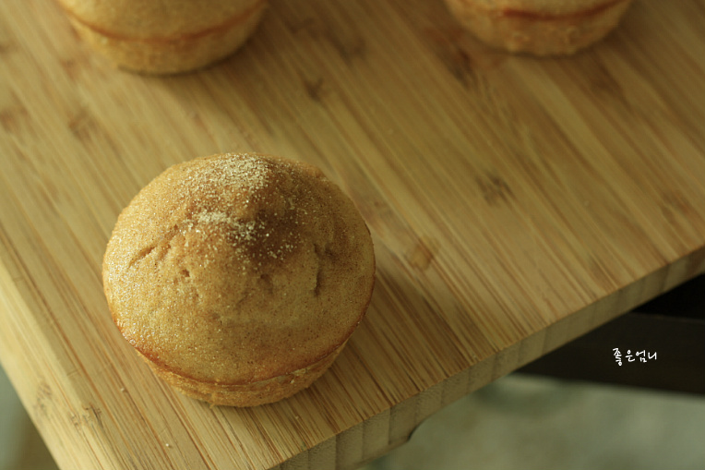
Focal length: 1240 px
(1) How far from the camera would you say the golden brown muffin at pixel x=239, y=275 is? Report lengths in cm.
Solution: 33.3 cm.
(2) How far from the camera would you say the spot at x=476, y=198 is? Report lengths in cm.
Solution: 40.5 cm.
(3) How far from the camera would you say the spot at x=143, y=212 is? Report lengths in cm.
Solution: 35.1 cm.
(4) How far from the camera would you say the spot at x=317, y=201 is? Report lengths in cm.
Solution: 35.0 cm.
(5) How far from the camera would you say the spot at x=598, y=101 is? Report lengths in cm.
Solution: 42.9 cm.
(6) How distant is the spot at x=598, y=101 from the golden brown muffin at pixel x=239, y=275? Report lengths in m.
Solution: 0.160 m.
